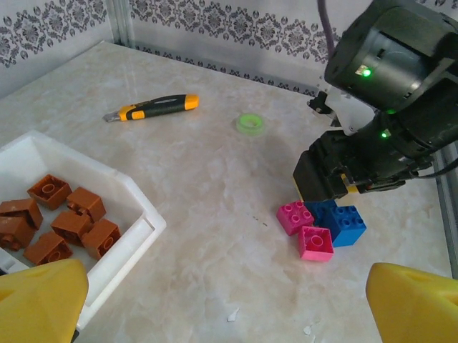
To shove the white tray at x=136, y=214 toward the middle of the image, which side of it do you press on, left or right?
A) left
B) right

A)

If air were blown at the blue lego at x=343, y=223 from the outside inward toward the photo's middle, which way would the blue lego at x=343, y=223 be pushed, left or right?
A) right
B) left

B)

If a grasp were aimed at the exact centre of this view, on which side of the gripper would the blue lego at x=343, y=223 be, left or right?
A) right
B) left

A)

